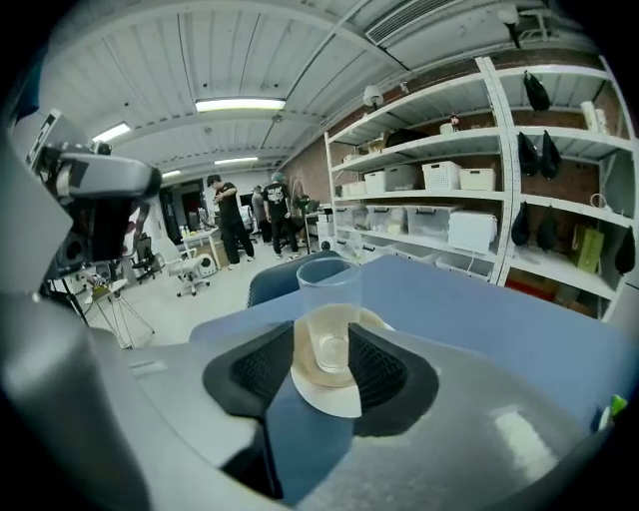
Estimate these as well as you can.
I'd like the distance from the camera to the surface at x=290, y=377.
0.16 m.
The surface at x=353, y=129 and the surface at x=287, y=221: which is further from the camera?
The surface at x=287, y=221.
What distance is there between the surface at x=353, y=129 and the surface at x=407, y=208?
1.11 m.
